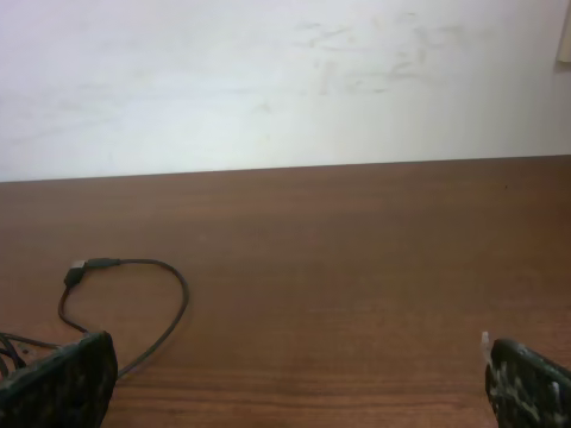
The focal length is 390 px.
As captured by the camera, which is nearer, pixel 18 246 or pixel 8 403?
pixel 8 403

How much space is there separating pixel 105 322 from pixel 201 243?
0.14 meters

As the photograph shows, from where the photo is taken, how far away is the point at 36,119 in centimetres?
62.4

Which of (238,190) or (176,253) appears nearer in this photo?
(176,253)

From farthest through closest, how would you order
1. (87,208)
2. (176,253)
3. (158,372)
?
(87,208)
(176,253)
(158,372)

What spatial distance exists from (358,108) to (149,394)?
1.506ft

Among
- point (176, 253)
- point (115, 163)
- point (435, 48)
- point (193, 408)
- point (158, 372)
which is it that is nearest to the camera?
point (193, 408)

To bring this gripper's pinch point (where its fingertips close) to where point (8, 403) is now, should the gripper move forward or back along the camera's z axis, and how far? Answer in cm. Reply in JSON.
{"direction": "back", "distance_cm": 3.0}

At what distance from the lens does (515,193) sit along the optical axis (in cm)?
48.9

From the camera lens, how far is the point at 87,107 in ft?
1.99

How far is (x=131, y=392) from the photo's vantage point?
0.944ft

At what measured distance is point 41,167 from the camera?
66.6cm

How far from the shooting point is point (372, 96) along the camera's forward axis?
1.847 ft

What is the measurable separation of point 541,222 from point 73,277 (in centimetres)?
51.9

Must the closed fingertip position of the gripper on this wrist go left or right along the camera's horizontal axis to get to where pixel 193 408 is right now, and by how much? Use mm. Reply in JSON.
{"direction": "left", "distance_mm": 69}

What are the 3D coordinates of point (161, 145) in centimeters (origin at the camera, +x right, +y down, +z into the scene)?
(-19.8, -11.0, 62.9)

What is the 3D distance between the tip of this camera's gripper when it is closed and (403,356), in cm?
22.7

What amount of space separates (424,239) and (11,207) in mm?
585

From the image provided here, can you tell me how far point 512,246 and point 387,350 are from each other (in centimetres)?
19.9

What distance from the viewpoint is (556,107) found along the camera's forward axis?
1.792ft

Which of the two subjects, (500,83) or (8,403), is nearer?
(8,403)

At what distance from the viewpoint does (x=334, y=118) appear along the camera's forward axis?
1.916ft

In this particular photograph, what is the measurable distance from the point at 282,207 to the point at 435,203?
0.649 feet

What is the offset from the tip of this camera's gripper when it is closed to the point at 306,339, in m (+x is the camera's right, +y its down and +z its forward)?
(0.013, 0.068, 0.220)

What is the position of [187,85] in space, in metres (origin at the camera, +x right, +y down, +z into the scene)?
(-0.144, -0.191, 0.577)

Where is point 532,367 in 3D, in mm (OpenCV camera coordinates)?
(49, 31, 74)

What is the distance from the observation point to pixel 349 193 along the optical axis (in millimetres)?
530
